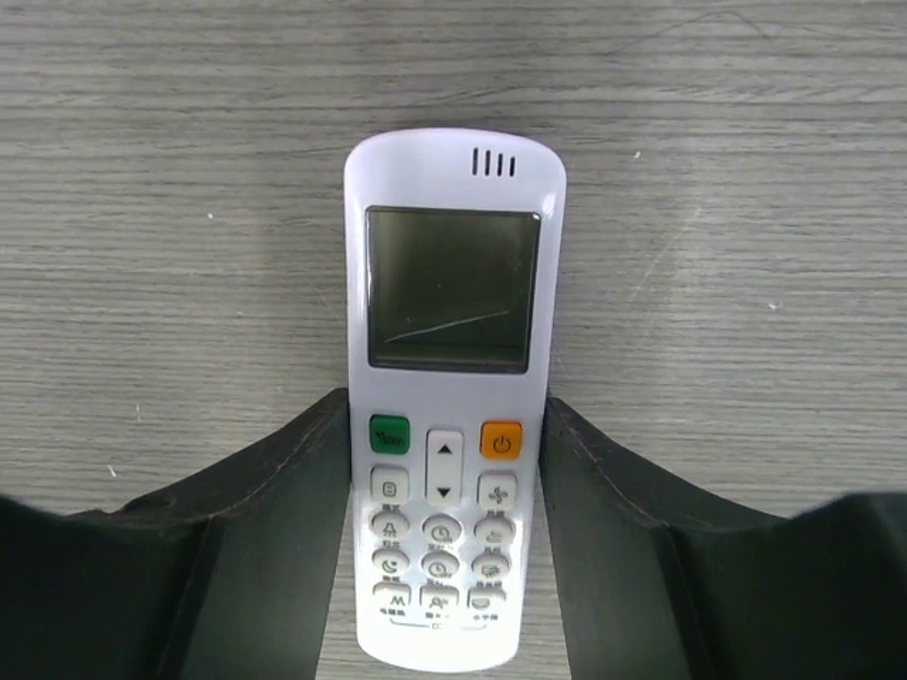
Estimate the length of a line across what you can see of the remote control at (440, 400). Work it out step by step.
Actual size ≈ 4.5 cm
Edges: (349, 400), (543, 400)
Size in pixels = 543 - 349 = 194 px
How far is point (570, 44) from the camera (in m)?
0.124
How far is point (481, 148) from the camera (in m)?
0.112
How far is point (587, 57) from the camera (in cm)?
12.5
